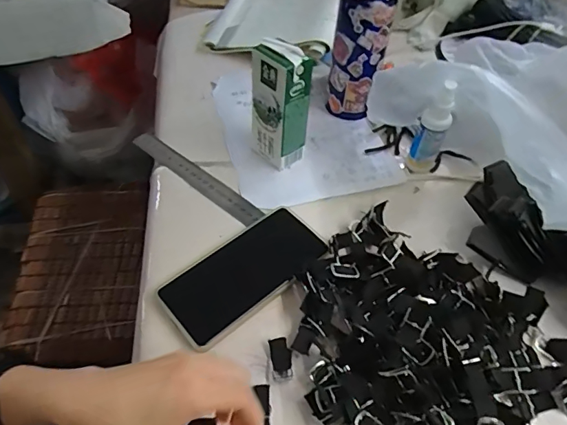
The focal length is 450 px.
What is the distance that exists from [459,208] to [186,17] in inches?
21.35

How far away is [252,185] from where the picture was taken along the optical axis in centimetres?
51.5

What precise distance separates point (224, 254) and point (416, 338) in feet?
0.629

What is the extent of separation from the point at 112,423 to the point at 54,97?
3.265 ft

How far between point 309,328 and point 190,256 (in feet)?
0.447

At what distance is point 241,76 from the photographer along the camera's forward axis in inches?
25.21

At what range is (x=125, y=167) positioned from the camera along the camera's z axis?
110.7cm

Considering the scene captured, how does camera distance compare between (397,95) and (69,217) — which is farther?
(69,217)

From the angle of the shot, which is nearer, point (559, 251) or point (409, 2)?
point (559, 251)

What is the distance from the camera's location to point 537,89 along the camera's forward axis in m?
0.451

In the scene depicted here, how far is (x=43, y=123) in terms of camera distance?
0.949 metres

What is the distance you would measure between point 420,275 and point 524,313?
8.7 centimetres

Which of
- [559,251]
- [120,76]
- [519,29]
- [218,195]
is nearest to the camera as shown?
[559,251]

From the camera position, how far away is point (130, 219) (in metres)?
0.760

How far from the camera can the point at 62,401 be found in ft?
0.906

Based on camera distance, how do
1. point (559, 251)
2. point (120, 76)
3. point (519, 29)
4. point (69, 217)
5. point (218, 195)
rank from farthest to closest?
point (120, 76) > point (69, 217) > point (519, 29) > point (218, 195) > point (559, 251)

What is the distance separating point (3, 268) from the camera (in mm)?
1164

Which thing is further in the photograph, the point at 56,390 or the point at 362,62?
the point at 362,62

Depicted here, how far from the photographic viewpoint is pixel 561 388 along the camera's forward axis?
1.229 ft

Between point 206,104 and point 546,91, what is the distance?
1.284 ft

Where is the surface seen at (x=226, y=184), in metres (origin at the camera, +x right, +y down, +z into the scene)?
(-0.065, -0.032, 0.511)

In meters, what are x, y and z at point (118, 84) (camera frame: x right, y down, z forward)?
(-0.396, -0.308, 1.068)

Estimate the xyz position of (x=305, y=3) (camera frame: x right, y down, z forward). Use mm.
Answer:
(36, -339, 739)
